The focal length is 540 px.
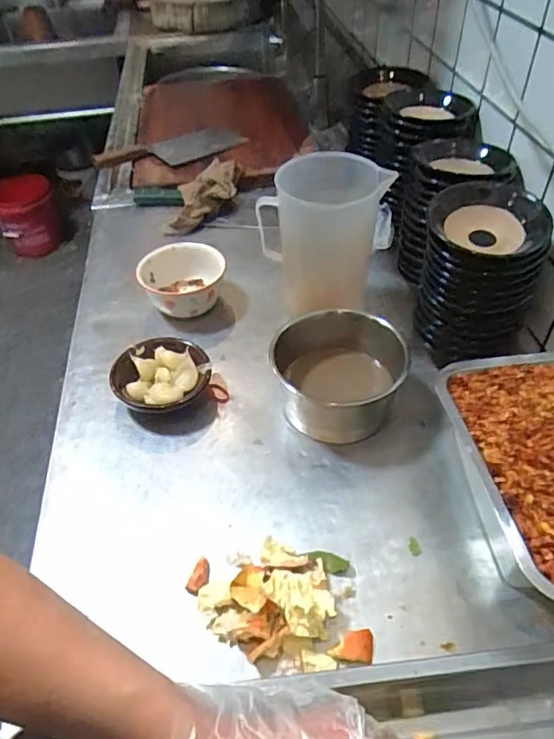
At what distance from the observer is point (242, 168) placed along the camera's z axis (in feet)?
3.370

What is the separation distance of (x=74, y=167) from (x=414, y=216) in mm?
2122

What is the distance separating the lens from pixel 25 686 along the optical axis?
11.29 inches

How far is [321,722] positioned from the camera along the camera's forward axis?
1.014 ft

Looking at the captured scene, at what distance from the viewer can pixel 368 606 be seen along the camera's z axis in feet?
1.617

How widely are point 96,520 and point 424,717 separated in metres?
0.362

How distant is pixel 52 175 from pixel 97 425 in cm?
229.1

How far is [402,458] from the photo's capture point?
60.7cm

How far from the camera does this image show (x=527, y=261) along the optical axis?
1.829ft

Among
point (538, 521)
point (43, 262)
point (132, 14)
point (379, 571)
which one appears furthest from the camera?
point (43, 262)

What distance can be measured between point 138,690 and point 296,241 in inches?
22.44

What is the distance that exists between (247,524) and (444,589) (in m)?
0.199

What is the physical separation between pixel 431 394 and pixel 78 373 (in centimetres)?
46.5

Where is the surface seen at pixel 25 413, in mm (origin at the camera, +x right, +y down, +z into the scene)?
(-941, 165, 2004)

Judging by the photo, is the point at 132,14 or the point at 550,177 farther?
the point at 132,14

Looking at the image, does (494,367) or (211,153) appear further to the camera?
(211,153)

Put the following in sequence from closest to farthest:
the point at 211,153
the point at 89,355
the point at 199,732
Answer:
the point at 199,732 < the point at 89,355 < the point at 211,153

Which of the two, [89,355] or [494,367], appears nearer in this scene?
[494,367]

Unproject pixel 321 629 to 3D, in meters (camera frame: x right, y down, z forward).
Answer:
(0.038, 0.224, 0.462)

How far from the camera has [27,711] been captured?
293 mm

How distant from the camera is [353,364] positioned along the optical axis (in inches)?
26.55

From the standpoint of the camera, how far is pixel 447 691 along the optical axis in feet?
1.391

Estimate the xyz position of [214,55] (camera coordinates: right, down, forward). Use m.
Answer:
(-0.213, -1.074, 1.832)
